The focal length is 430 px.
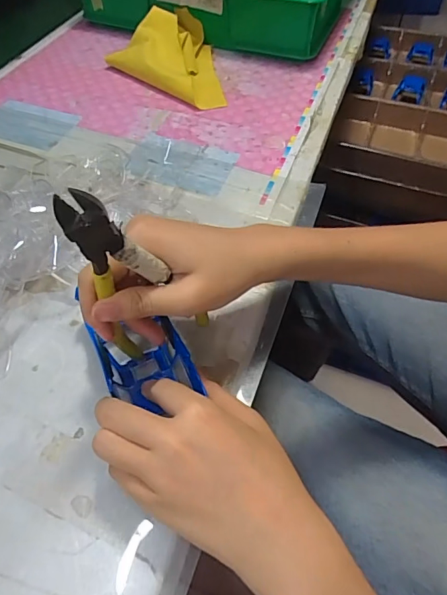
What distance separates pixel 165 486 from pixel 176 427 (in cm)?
2.7

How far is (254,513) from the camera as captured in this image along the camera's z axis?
0.696 ft

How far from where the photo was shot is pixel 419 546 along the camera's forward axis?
415 millimetres

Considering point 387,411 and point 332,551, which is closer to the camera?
point 332,551

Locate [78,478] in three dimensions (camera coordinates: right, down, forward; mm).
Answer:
(-86, 106, 267)

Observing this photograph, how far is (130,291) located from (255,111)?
33.8 centimetres

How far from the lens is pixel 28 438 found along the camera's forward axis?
0.910ft

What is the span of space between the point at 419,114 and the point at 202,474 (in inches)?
30.02

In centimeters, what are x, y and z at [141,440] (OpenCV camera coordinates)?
(-4.2, 7.0, 22.5)

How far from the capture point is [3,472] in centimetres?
26.6

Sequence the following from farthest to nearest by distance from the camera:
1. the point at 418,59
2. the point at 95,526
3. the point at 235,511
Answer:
the point at 418,59
the point at 95,526
the point at 235,511

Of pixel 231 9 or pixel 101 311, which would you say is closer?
pixel 101 311

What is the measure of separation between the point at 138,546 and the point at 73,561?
1.36 inches

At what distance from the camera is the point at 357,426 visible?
0.502 metres

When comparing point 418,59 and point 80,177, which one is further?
point 418,59

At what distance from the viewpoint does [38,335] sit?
0.319m

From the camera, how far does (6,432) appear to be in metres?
0.279

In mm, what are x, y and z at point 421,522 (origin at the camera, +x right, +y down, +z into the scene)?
(177, 200, 425)

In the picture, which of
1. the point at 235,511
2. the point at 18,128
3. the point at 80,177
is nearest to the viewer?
the point at 235,511

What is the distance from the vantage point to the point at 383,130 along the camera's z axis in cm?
79.2

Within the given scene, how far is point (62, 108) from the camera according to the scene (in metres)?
0.479

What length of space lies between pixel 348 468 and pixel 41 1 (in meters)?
1.239

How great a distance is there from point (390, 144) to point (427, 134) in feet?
0.215
